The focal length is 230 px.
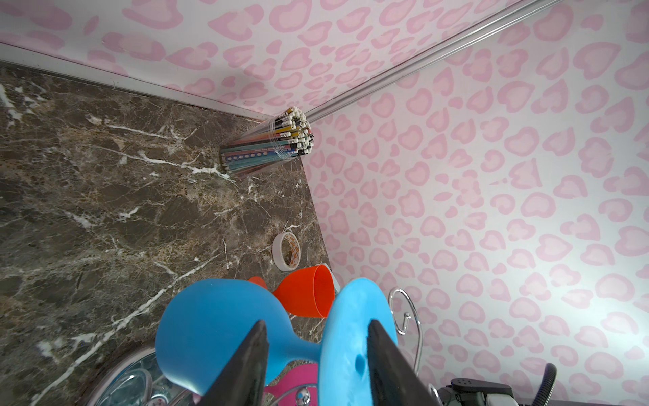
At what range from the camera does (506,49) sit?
1.930 feet

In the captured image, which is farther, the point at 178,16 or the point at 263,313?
the point at 178,16

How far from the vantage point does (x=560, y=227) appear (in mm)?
610

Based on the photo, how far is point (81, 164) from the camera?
28.5cm

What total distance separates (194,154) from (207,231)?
0.138 metres

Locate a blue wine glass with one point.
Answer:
[210,326]

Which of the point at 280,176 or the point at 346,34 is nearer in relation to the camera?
the point at 346,34

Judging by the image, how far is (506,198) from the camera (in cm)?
64.6

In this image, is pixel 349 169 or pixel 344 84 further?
pixel 349 169

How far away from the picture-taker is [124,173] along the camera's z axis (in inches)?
12.76

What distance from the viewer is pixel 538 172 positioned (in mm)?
608

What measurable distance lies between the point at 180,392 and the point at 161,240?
0.638ft

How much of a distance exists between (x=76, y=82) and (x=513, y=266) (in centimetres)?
102.0

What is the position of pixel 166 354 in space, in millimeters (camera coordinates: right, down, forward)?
(-100, 95, 152)

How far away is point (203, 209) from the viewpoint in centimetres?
42.1

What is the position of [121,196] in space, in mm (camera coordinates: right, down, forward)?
(-269, -8, 315)

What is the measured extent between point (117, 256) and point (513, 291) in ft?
3.099

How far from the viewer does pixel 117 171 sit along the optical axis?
12.46 inches
